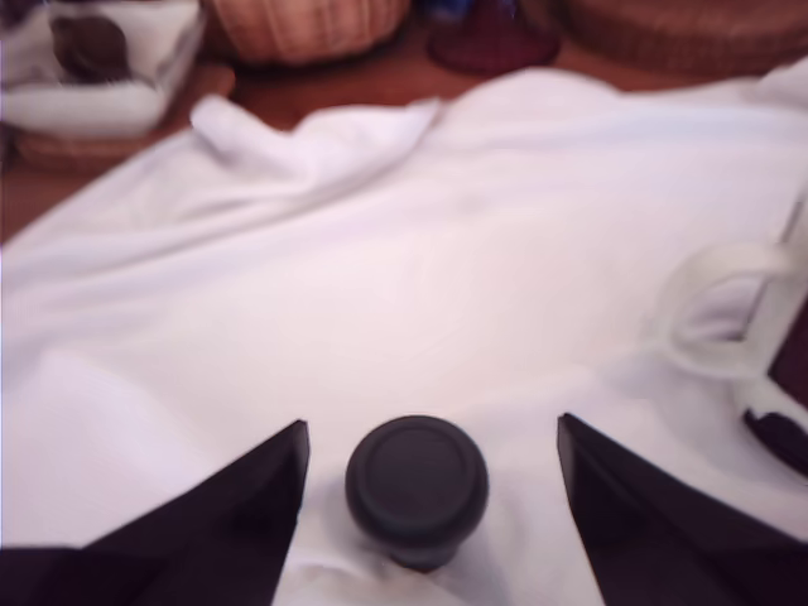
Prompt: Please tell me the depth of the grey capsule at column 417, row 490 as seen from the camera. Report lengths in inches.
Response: 5.6 inches

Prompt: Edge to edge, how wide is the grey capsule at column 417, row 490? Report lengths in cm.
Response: 3.6 centimetres

